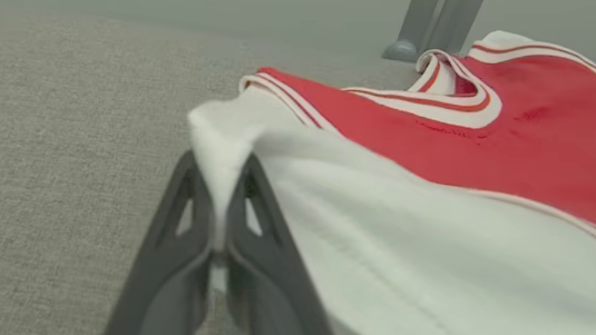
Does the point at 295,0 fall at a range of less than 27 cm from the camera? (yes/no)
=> no
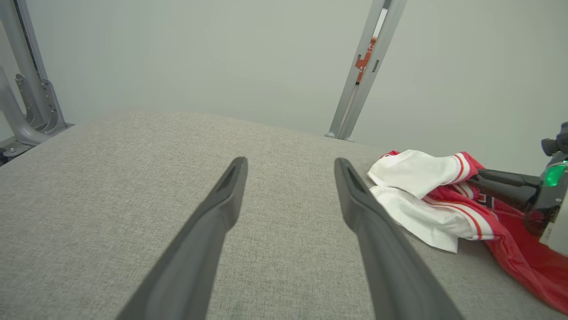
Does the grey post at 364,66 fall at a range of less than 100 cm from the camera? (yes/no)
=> yes
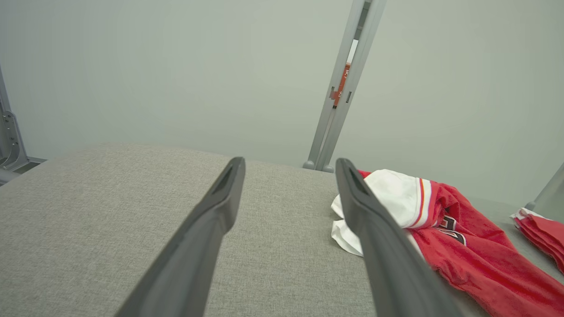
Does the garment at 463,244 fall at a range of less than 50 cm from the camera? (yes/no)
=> yes
